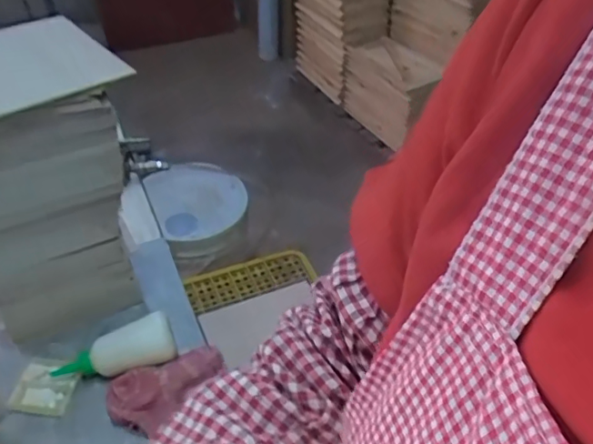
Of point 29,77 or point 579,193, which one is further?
point 29,77

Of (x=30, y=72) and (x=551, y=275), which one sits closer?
(x=551, y=275)

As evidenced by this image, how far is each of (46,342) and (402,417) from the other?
0.690 meters

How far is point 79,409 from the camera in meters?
0.675

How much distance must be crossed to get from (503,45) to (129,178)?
89.8 centimetres

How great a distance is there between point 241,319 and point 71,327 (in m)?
0.246

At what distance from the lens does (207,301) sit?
1.352 m

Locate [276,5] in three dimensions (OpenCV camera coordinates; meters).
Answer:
(-0.101, -1.062, 2.702)

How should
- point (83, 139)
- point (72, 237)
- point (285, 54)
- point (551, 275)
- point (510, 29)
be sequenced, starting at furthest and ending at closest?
point (285, 54)
point (72, 237)
point (83, 139)
point (510, 29)
point (551, 275)

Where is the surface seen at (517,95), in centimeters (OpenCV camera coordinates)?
(7.3, -4.2, 18.1)

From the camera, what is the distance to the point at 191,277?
1.361m

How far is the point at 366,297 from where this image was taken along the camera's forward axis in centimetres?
30.4

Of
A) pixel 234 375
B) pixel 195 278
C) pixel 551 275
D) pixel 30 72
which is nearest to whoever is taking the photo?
pixel 551 275

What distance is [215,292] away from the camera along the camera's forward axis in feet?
4.478

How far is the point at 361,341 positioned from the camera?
1.000ft

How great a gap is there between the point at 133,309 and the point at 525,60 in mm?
719

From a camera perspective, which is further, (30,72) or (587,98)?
(30,72)

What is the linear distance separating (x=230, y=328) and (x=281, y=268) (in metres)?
0.562

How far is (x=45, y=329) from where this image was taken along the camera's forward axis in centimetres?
74.4

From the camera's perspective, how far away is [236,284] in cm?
138.8

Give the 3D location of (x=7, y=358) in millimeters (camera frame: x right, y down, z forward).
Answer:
(-397, 187, 756)

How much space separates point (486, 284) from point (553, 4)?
3.84 inches

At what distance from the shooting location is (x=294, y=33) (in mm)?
2593
